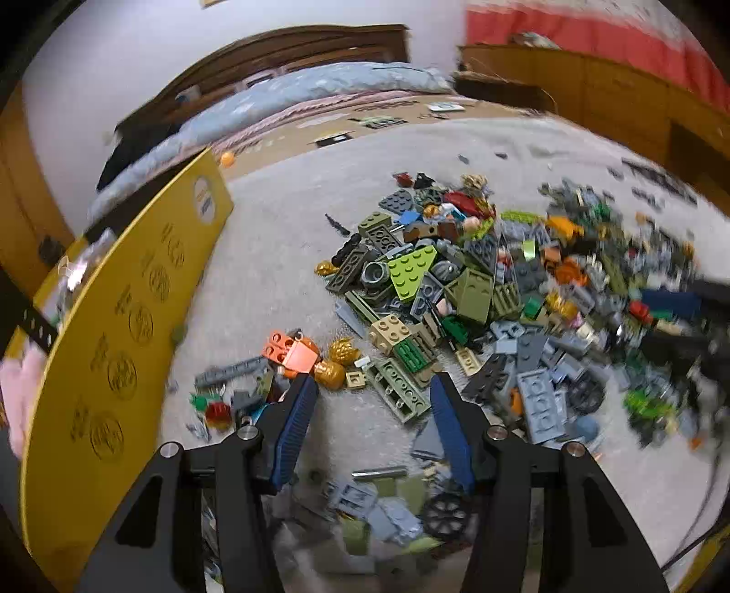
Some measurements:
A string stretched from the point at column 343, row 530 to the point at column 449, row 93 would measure 1.482 m.
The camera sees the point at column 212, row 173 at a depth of 0.273 m.
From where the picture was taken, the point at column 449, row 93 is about 1.004 m away.
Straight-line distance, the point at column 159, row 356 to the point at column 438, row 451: 0.184 m.
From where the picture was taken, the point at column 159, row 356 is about 0.152 m away.
